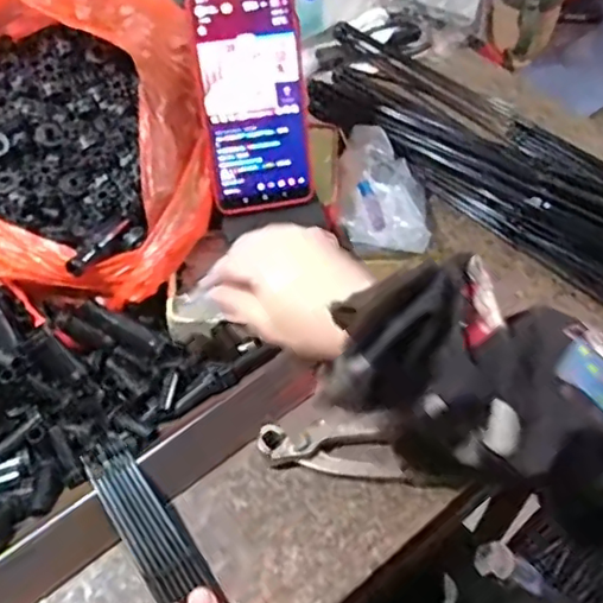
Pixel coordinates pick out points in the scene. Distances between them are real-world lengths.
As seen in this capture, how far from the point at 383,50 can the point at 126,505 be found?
523 millimetres

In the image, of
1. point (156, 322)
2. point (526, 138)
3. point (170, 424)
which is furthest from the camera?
point (526, 138)

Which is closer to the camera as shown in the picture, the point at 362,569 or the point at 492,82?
the point at 362,569

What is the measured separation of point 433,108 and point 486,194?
0.434 ft

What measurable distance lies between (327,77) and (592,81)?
374 millimetres

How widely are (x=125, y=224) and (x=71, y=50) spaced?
0.183 metres

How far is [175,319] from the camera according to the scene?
0.498 m

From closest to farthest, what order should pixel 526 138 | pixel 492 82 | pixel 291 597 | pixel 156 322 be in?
pixel 291 597
pixel 156 322
pixel 526 138
pixel 492 82

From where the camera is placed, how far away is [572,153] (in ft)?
2.041

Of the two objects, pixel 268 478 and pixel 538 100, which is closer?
pixel 268 478

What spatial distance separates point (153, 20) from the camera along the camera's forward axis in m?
0.495

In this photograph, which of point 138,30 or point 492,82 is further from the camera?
point 492,82

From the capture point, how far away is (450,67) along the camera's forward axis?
75.8cm

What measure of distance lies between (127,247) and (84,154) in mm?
84

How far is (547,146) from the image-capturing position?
627 millimetres

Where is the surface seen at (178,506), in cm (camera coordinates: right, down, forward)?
(-7.9, 13.0, 46.0)

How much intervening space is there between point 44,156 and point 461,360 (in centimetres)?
35.6

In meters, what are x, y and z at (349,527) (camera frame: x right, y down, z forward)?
(0.030, 0.141, 0.453)

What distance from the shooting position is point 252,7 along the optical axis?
18.39 inches

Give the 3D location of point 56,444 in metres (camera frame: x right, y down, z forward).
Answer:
(-0.157, 0.090, 0.452)

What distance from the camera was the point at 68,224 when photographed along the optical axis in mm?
498

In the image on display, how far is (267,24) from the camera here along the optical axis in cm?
47.5

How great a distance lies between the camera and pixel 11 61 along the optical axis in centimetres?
54.2
